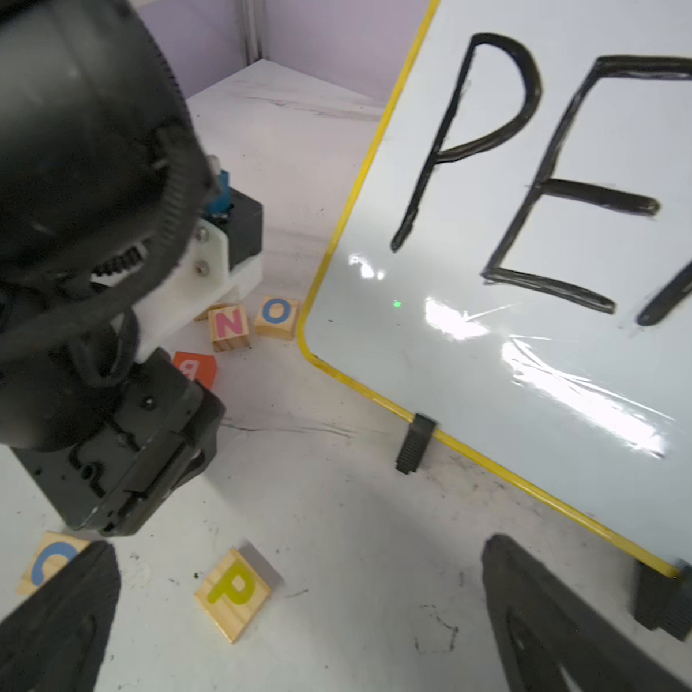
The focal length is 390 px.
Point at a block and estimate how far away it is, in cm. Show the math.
Pixel: (234, 592)
Endpoints: (208, 574), (254, 615)
Apparent size = √((254 − 208)² + (615 − 574)²) = 62 px
Real size ≈ 3.1 cm
Depth = focal length × real size ÷ apparent size = 390 × 3.1 ÷ 62 = 19.5 cm
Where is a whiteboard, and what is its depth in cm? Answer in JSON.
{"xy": [646, 421], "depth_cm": 19.9}
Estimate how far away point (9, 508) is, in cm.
24.6
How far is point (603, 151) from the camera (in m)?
0.210
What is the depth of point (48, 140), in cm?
6.9
